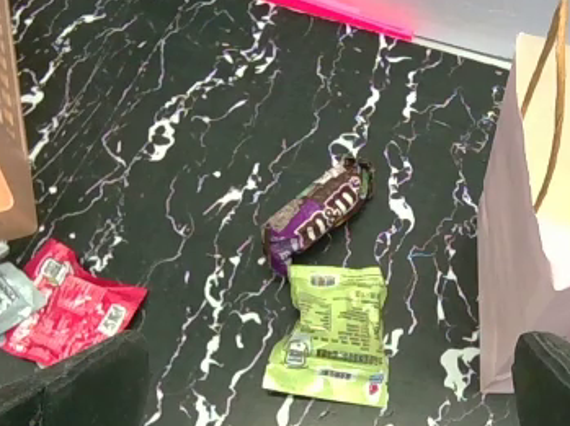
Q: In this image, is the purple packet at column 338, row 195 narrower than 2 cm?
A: no
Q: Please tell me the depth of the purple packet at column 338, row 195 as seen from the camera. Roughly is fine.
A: 50 cm
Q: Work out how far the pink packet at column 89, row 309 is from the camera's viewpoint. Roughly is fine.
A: 48 cm
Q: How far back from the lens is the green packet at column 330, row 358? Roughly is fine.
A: 47 cm
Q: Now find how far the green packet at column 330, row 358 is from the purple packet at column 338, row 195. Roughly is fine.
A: 13 cm
